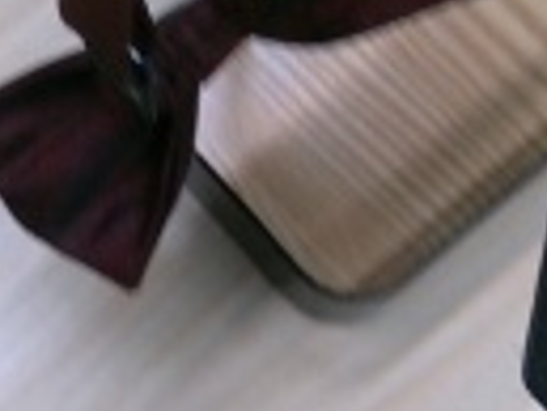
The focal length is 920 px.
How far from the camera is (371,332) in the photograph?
26.2 centimetres

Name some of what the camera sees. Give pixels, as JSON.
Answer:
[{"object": "dark red bow tie", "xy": [125, 137]}]

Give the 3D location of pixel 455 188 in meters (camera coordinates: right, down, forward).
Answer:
(0.050, -0.004, 0.271)

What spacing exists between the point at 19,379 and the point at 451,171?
135 millimetres

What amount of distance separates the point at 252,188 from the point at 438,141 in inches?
2.17

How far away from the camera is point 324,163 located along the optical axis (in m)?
0.270

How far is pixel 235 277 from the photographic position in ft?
0.866

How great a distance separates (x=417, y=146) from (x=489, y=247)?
0.116 feet

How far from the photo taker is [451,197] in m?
0.270

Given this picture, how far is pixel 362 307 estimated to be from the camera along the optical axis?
264mm

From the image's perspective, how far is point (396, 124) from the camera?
276mm

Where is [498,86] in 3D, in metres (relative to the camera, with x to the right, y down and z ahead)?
(0.064, -0.034, 0.283)

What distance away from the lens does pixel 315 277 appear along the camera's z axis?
26.0 centimetres

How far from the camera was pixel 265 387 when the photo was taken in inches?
9.98
